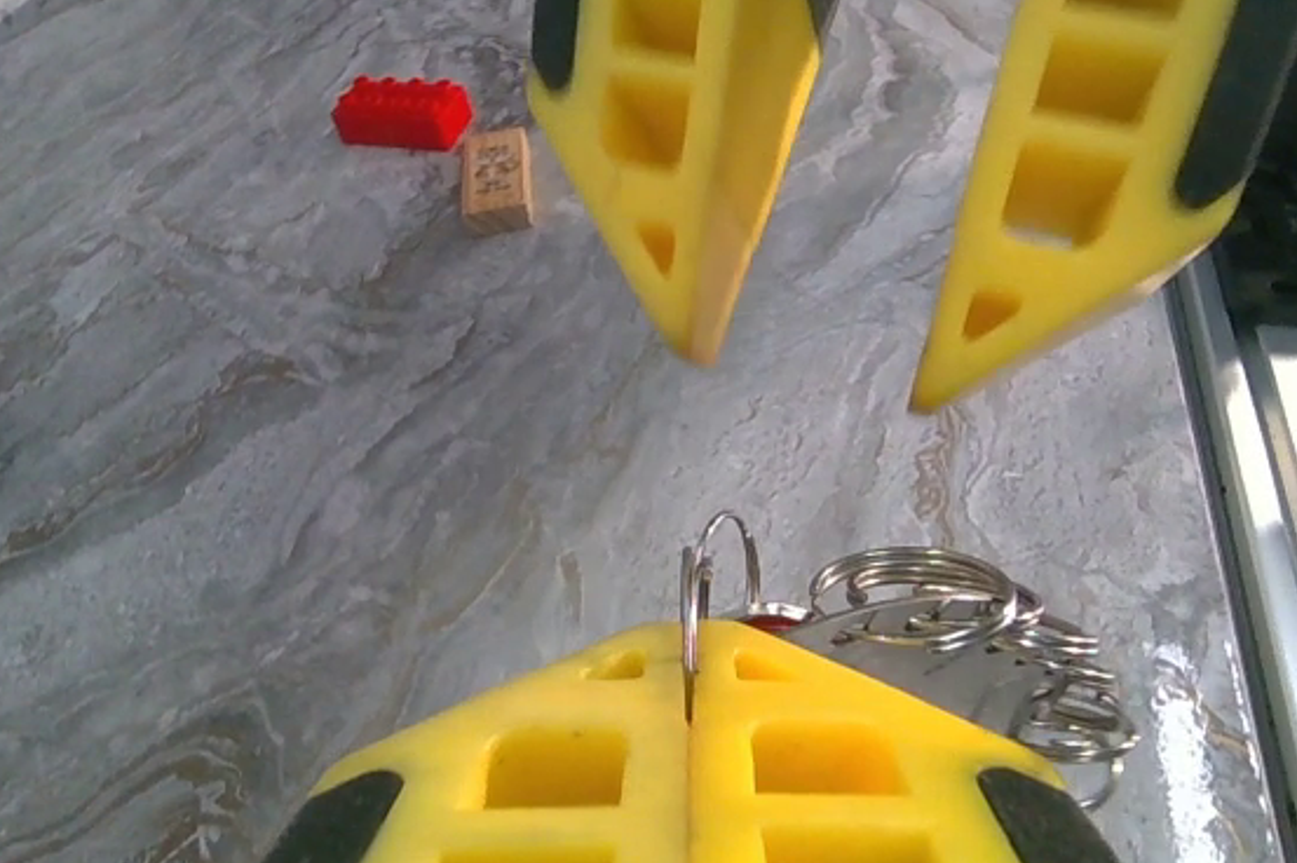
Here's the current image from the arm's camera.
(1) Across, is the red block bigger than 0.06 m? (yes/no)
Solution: no
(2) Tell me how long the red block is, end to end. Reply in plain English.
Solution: 0.071 m or so.
